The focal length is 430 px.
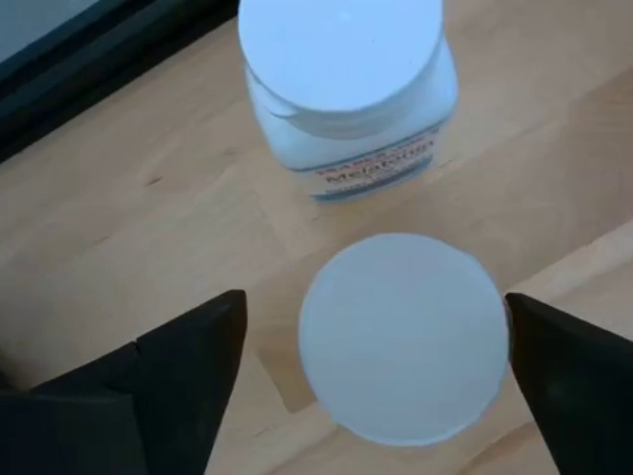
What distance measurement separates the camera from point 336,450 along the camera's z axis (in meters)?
0.152

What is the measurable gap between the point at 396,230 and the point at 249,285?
2.29 inches

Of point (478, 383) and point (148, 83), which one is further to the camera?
point (148, 83)

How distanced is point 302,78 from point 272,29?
0.011 m

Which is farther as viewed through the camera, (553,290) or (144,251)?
(144,251)

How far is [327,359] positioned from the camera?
0.089 metres

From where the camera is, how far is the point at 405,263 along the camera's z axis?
0.089 meters

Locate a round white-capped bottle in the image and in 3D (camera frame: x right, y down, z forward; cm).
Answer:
(401, 335), at (1.8, 2.0, 8.8)

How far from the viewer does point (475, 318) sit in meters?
0.087

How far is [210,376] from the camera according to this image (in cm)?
8.5

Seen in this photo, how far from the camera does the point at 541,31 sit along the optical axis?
153mm

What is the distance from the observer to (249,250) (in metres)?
0.163

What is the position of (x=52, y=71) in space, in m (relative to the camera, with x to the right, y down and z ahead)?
(-0.097, -0.061, 0.161)

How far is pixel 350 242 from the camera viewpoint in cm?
15.7

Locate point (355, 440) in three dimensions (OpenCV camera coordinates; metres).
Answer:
(0.014, 0.073, 0.151)

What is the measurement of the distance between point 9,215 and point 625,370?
21.0 cm

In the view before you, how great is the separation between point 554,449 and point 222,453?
118mm

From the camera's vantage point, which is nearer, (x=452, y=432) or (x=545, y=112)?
(x=452, y=432)
